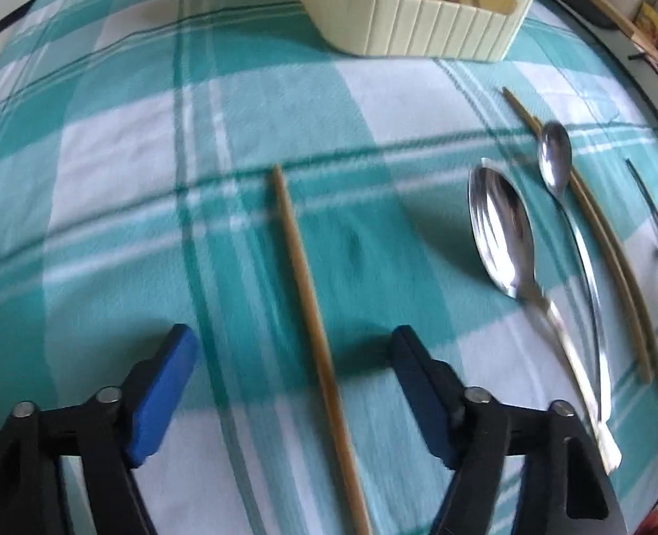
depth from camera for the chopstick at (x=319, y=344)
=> 12.0 cm, roughly.
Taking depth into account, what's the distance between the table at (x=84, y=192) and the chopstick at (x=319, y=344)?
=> It's about 13.9 cm.
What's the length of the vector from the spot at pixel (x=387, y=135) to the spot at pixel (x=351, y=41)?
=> Approximately 7.5 cm.
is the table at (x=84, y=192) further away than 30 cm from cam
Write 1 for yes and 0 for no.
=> 0
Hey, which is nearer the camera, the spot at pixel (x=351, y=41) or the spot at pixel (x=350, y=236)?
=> The spot at pixel (x=350, y=236), by the look of it.
